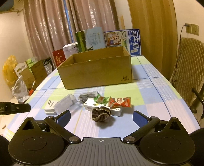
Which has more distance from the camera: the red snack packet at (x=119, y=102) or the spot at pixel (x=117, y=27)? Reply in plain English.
The spot at pixel (x=117, y=27) is farther.

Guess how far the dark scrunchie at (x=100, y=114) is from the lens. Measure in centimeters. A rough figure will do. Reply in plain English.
The dark scrunchie at (x=100, y=114) sits about 25 cm away.

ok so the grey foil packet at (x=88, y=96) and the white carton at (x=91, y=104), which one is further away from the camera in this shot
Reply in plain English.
The grey foil packet is further away.

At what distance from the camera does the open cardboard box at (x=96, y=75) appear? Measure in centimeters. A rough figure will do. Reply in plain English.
Close to 42 cm.

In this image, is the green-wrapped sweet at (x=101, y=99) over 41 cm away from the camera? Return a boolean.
false

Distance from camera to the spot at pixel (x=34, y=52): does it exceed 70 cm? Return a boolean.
true

